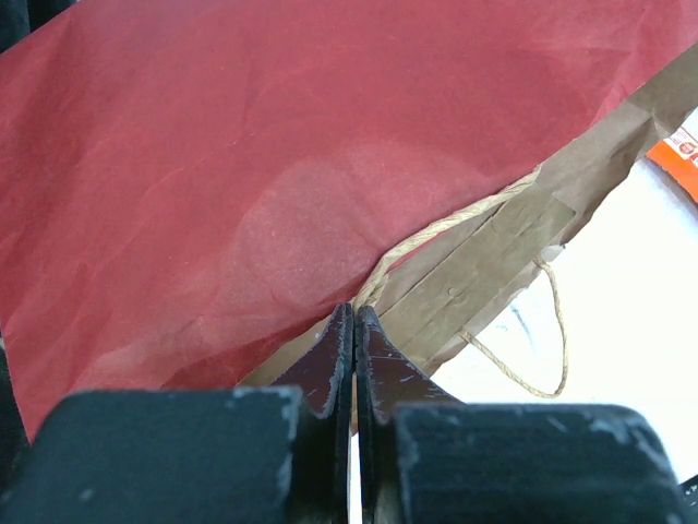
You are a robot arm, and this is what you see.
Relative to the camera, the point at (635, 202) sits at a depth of 35.6 centimeters.
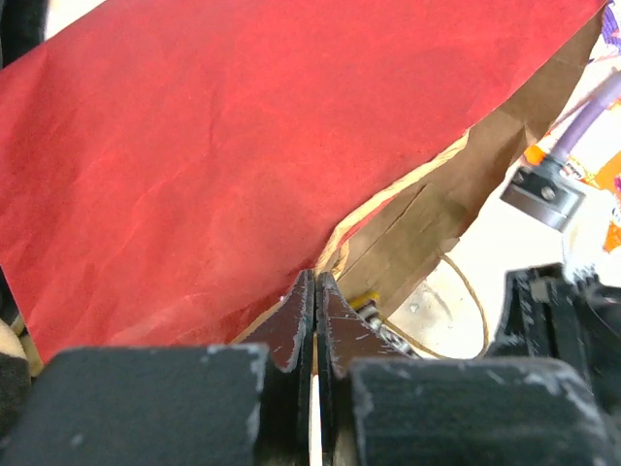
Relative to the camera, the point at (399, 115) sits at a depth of 17.2 centimeters.
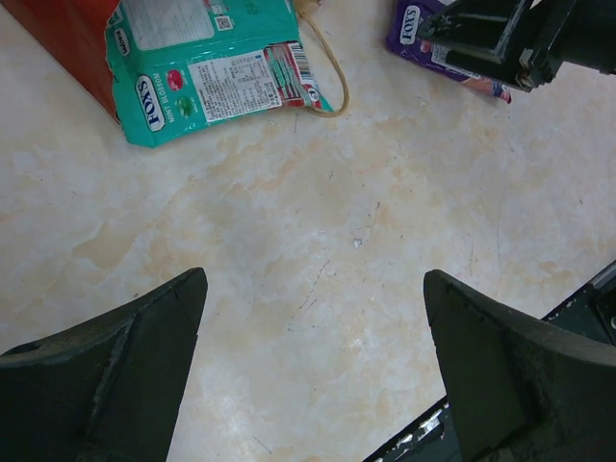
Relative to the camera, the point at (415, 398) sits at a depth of 33.5 centimeters.
